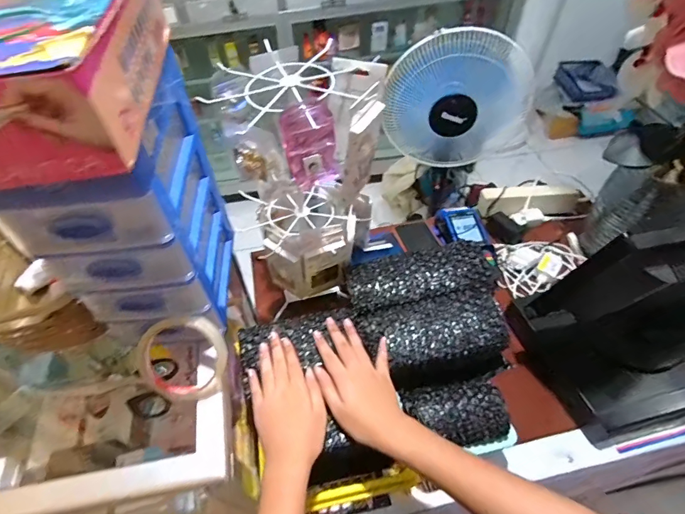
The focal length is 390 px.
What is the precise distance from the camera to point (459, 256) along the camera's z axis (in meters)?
0.621

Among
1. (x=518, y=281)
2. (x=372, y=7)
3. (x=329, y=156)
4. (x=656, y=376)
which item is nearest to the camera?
(x=329, y=156)

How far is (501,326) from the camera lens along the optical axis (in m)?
0.554

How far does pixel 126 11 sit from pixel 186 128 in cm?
15.3

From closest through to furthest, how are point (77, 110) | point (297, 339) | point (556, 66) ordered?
point (77, 110) → point (297, 339) → point (556, 66)

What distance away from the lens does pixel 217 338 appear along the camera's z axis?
15.94 inches

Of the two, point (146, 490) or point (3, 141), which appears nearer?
point (3, 141)

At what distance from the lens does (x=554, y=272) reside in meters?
0.783

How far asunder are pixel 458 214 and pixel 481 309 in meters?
0.308

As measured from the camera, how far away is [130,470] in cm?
38.1

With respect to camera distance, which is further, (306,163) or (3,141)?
(306,163)

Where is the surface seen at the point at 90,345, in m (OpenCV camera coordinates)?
(-0.408, 0.144, 0.590)

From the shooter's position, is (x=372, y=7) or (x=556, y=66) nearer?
(x=372, y=7)

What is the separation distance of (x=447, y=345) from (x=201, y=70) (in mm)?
1557

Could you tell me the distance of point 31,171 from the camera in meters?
0.216

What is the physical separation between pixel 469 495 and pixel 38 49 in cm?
50.1

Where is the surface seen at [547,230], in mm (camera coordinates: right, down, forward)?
(430, -54, 867)

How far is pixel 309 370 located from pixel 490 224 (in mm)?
580

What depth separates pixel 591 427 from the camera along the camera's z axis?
2.025 feet

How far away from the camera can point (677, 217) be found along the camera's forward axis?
0.657 m

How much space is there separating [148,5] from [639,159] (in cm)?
66.6

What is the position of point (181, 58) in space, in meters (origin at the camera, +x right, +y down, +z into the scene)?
(-0.664, -0.816, 1.535)

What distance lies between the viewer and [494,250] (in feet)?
2.718
